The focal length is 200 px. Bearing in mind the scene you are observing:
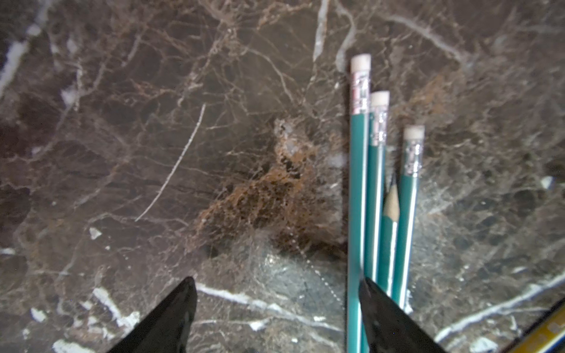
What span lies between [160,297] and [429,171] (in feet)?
0.505

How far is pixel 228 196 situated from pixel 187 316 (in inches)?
1.95

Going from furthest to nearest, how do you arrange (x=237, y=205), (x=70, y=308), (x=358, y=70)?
1. (x=70, y=308)
2. (x=237, y=205)
3. (x=358, y=70)

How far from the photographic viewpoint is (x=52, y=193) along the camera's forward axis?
0.331ft

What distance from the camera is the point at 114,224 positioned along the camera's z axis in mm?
104

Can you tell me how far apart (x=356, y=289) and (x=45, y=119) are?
16.8cm

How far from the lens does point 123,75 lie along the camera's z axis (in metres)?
0.085

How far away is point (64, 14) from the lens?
0.081 meters

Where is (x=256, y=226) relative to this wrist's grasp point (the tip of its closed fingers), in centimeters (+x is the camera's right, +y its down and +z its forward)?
(-1.0, -2.7, 0.5)

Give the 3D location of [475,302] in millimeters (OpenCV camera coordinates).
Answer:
(106, 63, 105)

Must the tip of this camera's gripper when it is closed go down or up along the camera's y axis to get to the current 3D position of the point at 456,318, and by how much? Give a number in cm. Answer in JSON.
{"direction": "down", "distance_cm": 2.2}

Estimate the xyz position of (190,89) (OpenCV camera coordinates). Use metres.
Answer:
(-0.037, -0.035, 0.086)

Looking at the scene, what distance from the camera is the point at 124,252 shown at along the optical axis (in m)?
0.107

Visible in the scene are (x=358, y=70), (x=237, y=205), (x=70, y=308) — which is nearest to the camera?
(x=358, y=70)

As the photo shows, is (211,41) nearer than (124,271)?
Yes

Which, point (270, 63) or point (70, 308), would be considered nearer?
point (270, 63)

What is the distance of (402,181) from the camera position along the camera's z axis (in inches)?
3.47

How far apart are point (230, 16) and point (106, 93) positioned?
6.3 cm

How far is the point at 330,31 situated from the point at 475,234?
112 millimetres

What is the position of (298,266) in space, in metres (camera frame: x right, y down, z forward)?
(0.012, 0.044, 0.105)

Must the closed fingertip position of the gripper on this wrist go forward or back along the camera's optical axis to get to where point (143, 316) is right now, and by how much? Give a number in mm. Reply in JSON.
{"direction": "forward", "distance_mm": 23}

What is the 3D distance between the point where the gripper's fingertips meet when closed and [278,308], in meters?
0.025

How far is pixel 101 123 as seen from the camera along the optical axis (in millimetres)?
91

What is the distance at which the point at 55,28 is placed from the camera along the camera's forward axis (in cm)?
8.2

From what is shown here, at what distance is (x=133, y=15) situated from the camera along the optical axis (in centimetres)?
8.0

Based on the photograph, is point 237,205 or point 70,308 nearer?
point 237,205
